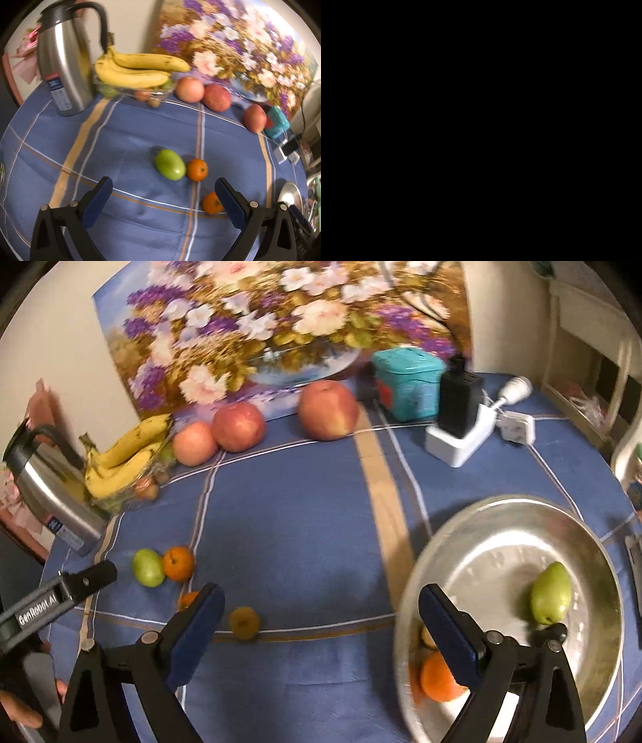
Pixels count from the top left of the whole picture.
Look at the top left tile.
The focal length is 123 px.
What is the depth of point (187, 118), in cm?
26.7
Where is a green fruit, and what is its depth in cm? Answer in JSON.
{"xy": [170, 164], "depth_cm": 17.3}
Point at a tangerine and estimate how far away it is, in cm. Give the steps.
Pixel: (197, 170)
Endpoints: (197, 158), (197, 182)
Size in pixels = 182 − 158 = 24 px
Physical size ≈ 3.8 cm
Depth = focal length × physical size ÷ size in pixels = 123 × 3.8 ÷ 24 = 19.5 cm
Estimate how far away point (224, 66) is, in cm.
26.3
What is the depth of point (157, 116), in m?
0.257
